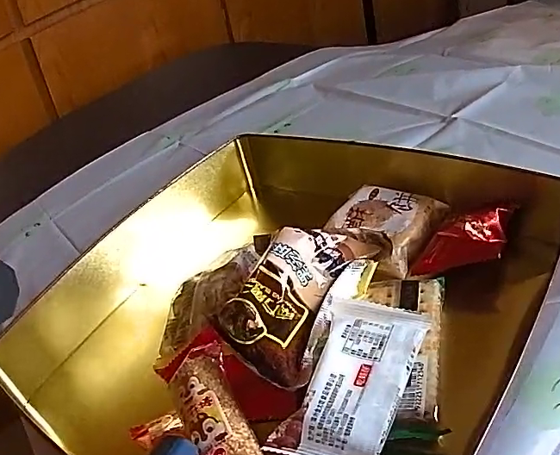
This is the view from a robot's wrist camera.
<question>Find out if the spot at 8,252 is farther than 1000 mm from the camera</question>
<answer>no</answer>
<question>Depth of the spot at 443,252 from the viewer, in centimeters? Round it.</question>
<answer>30 cm</answer>
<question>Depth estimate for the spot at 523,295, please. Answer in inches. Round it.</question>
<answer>11 in</answer>
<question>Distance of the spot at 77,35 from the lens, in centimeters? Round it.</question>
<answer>86 cm</answer>
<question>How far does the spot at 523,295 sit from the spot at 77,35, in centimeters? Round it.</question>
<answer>86 cm</answer>
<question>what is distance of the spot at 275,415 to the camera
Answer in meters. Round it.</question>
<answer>0.23 m</answer>
